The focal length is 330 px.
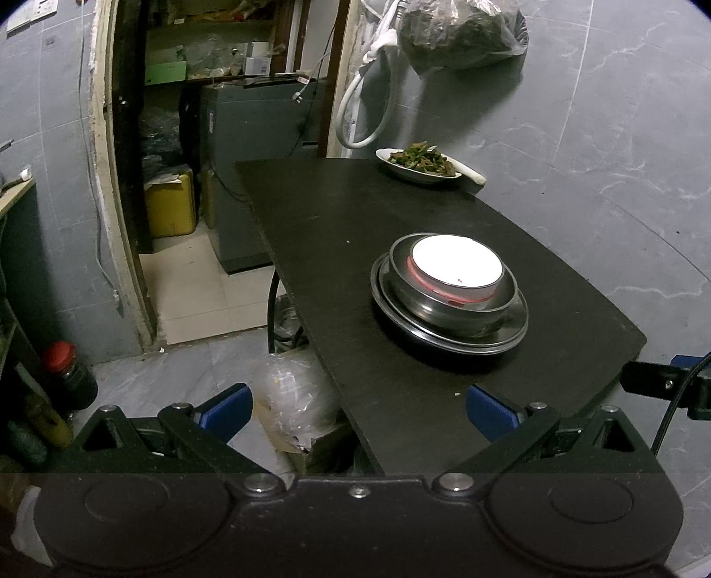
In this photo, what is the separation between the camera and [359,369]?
275 mm

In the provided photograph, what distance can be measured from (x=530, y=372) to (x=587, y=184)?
0.393 m

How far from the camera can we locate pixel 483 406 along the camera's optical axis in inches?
4.81

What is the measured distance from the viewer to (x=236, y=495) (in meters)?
0.052

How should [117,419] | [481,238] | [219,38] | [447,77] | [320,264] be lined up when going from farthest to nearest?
[219,38] → [447,77] → [481,238] → [320,264] → [117,419]

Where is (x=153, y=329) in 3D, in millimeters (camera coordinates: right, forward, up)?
(-828, 1152, -89)

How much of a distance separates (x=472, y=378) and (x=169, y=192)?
5.959ft

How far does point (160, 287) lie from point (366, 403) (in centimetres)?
151.1

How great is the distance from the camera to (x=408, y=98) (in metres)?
0.828

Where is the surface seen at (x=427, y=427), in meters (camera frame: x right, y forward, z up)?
(0.052, 0.239, -0.092)

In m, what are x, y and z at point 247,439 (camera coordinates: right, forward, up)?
(-0.353, 0.942, -0.413)

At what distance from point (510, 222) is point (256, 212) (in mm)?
488

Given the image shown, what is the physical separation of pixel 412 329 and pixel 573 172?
0.474 meters

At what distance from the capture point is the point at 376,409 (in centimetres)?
24.6

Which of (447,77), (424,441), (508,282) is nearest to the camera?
(424,441)

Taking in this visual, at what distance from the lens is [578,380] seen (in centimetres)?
29.7

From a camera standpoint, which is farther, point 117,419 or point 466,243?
point 466,243

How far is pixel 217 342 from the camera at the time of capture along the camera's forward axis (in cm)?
123.7

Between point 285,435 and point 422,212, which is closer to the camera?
point 422,212

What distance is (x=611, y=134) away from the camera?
0.380 m

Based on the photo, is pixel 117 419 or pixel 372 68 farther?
pixel 372 68

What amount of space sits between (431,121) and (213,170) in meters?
0.906

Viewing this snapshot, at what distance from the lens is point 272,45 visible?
1547mm
